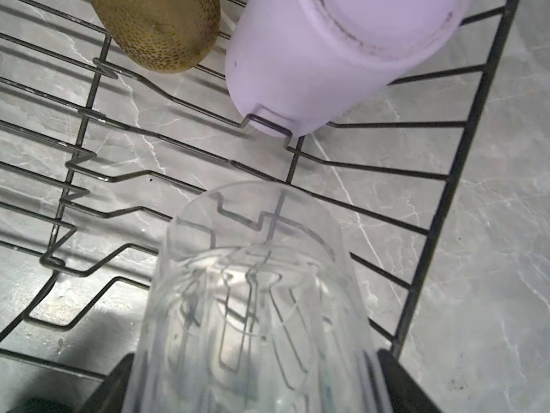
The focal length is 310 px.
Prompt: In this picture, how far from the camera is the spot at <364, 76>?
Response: 10.4 centimeters from the camera.

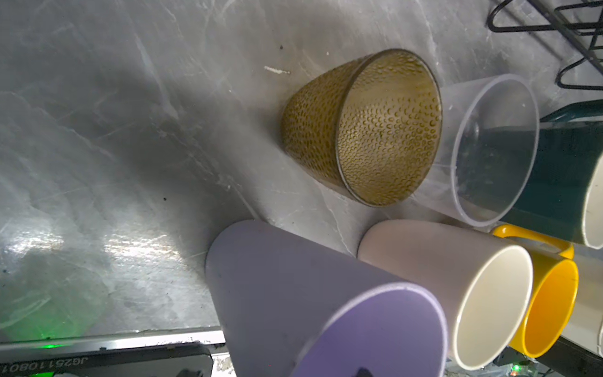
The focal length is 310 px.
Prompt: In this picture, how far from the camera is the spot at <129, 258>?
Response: 18.0 centimeters from the camera.

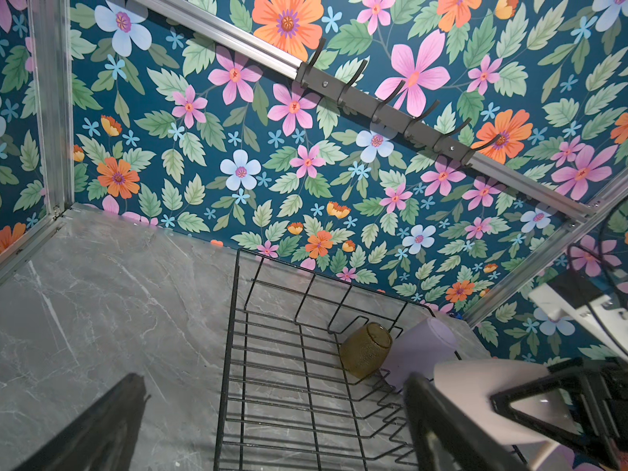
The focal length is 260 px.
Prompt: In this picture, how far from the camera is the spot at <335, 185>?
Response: 63.3 centimeters from the camera.

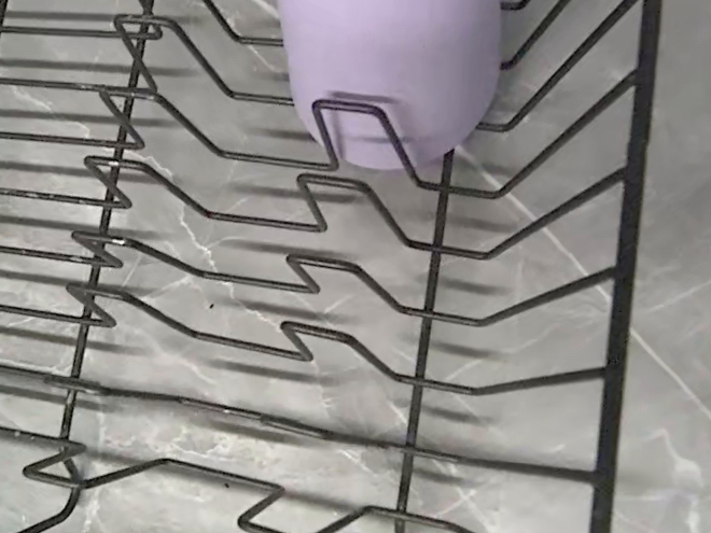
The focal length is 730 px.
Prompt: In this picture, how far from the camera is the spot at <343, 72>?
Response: 24.3 centimeters from the camera.

